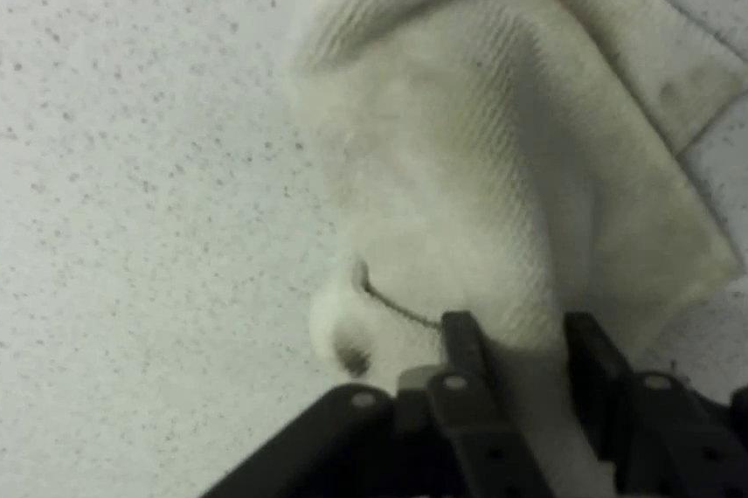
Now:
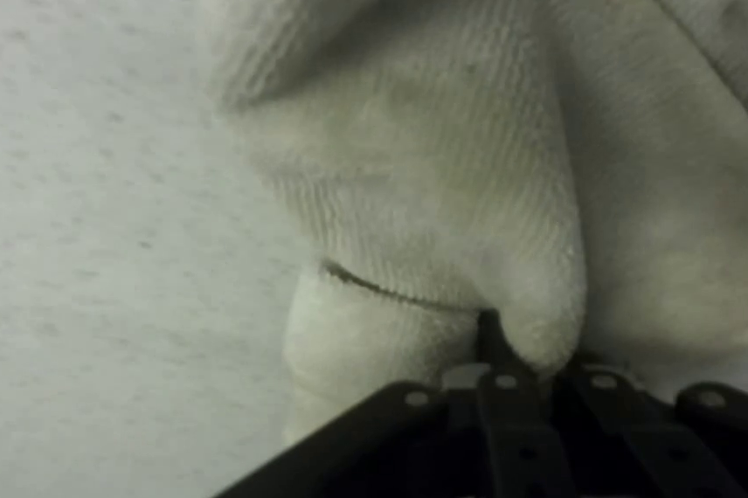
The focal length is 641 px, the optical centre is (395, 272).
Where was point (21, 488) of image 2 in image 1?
out of view
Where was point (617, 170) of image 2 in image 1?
hidden
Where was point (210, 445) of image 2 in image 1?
out of view
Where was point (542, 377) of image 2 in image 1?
on the gripper
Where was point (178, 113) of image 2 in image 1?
hidden
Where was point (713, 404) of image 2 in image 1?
on the gripper
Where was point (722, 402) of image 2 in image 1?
on the gripper
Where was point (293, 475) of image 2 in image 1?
on the gripper
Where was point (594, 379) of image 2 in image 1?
on the gripper
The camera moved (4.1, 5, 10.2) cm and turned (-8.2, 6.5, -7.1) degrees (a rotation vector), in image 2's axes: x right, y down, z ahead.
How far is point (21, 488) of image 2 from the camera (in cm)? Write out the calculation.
In image 1: out of view, so can't triangulate
Estimated depth ≈ 27.5 cm
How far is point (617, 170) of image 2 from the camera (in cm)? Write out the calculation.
In image 1: hidden, so can't triangulate
Estimated depth ≈ 15.1 cm
